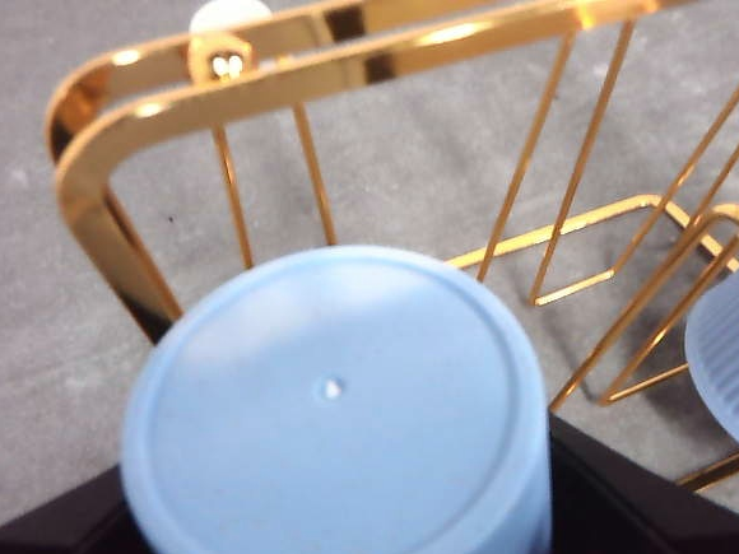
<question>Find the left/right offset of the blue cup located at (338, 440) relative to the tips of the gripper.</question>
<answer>0.4 centimetres left</answer>
